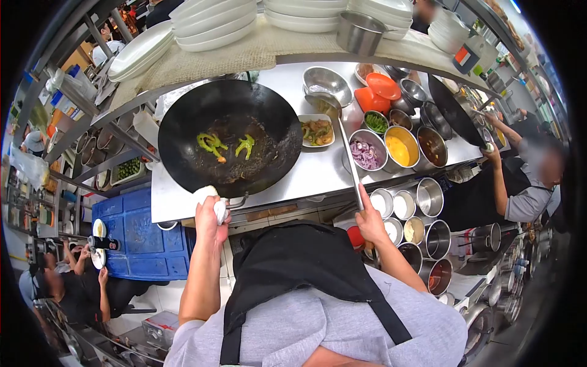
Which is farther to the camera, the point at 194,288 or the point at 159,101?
the point at 159,101

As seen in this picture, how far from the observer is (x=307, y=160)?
75.4 centimetres

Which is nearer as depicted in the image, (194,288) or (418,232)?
(194,288)

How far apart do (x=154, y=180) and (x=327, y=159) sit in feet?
2.502

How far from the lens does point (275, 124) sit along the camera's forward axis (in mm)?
621

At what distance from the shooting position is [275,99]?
609mm

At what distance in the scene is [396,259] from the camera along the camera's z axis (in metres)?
0.392

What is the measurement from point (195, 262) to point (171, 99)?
846mm

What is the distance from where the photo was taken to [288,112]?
599 mm

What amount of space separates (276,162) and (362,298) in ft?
1.473

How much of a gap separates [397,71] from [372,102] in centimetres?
38.0

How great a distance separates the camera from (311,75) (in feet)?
2.357

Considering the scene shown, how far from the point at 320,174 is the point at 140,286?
1599 mm

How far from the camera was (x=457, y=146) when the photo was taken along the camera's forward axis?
0.743 m

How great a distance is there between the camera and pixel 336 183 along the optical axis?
77.9 cm

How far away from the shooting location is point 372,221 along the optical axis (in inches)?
17.67

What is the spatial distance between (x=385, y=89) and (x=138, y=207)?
1557mm

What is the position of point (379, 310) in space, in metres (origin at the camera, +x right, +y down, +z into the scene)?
(0.113, 0.157, 0.177)

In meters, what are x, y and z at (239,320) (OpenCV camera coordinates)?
(-0.062, 0.168, 0.183)

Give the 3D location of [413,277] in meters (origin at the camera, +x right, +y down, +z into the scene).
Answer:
(0.306, 0.227, 0.348)
